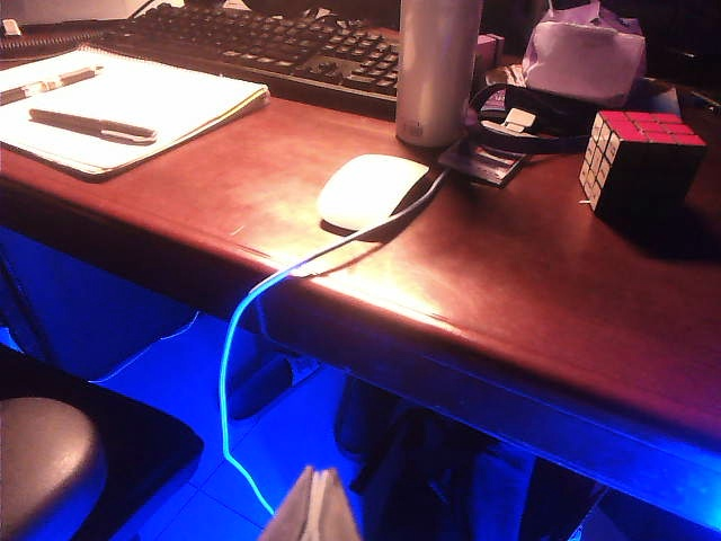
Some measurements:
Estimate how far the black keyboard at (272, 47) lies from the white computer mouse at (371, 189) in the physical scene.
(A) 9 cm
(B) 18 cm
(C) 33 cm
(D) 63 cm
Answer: (C) 33 cm
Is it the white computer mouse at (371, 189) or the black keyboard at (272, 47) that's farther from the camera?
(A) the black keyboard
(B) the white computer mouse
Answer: (A) the black keyboard
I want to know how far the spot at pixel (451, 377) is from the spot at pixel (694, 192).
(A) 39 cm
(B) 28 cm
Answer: (B) 28 cm
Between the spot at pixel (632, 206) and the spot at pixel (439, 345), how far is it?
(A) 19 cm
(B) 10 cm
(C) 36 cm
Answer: (A) 19 cm
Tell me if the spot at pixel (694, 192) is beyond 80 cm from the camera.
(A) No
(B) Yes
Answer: (A) No
